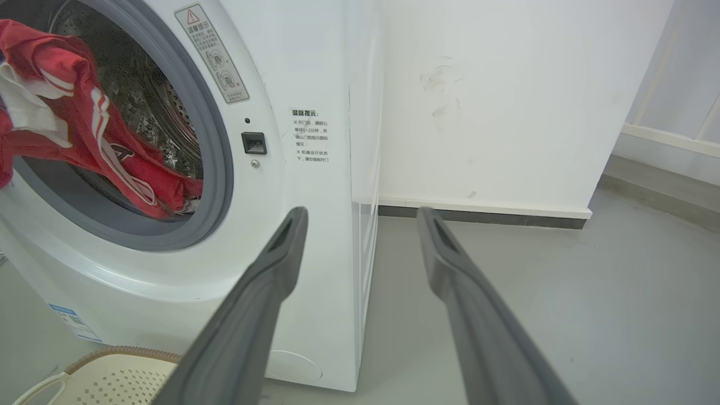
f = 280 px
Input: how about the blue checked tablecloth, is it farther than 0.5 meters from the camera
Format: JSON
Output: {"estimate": null}
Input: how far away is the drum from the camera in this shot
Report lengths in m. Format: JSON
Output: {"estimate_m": 0.665}
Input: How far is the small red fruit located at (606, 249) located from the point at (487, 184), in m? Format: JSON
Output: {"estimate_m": null}
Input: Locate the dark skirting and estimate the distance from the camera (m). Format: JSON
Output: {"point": [484, 216], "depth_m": 0.940}
